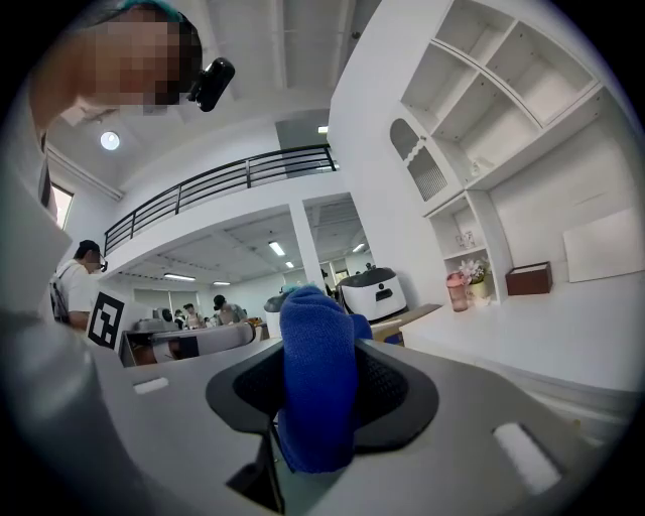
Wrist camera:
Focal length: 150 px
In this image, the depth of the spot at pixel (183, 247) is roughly 2.5 m.
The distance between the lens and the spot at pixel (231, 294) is 4.9 m.
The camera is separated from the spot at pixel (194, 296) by 4.6 m.
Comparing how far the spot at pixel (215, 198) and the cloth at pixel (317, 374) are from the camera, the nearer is the cloth at pixel (317, 374).
